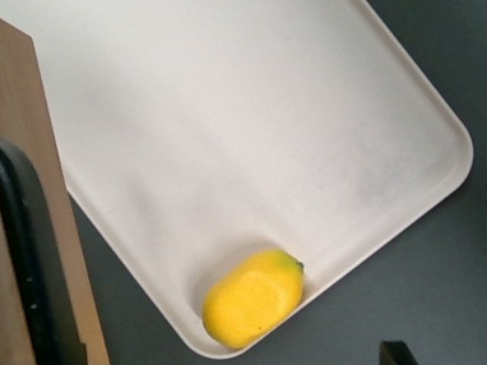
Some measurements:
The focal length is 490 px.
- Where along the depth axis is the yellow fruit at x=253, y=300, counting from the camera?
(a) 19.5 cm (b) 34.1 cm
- (b)
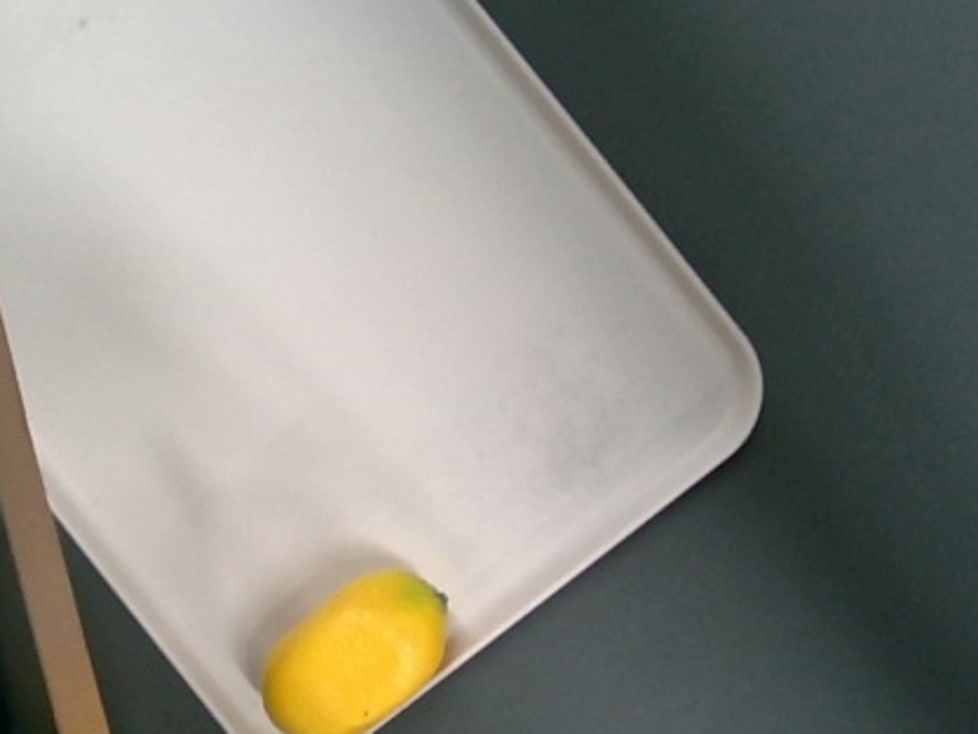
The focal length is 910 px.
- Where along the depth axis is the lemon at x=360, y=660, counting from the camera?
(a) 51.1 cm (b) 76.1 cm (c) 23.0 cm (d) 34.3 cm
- (d)
